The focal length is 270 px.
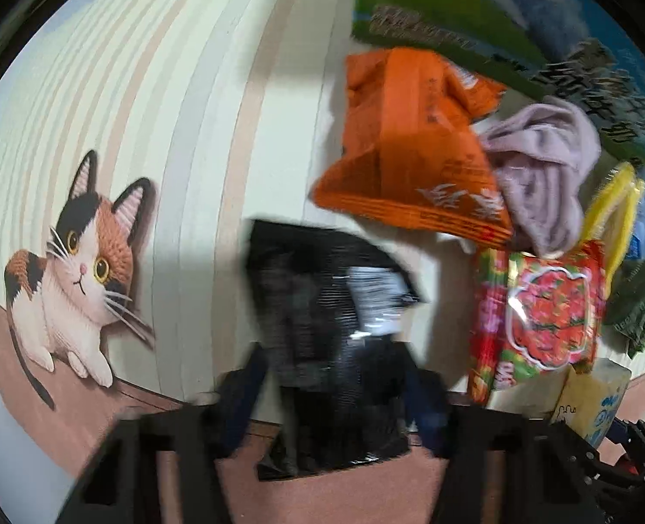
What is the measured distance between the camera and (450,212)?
0.299 feet

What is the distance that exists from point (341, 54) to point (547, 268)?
0.472 ft

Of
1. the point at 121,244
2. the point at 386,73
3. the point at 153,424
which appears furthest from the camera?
the point at 121,244

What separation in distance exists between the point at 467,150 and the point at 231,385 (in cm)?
11.7

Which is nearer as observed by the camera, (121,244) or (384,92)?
(384,92)

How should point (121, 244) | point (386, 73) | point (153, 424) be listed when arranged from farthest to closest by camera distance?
point (121, 244), point (386, 73), point (153, 424)

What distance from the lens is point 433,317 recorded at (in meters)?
0.112

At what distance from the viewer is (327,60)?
10.4cm

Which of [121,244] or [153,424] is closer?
[153,424]

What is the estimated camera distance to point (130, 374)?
4.37 inches

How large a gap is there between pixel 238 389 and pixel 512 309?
0.375 ft

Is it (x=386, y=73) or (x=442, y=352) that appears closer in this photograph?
(x=386, y=73)

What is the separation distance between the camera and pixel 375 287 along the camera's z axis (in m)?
0.095

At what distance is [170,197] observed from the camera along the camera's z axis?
4.29 inches

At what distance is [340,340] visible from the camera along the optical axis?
9.3 centimetres

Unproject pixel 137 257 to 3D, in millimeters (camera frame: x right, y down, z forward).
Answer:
(-93, -3, 110)

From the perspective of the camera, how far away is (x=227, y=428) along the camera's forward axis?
6.2 centimetres

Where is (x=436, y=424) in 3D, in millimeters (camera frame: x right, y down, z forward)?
(34, 48, 63)

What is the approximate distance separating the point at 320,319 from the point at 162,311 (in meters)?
0.078

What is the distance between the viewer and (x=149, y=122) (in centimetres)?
10.8

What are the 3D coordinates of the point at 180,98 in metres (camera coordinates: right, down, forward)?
(-0.076, -0.088, 0.107)

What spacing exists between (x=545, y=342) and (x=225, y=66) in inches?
8.50

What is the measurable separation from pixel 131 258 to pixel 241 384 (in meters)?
0.084
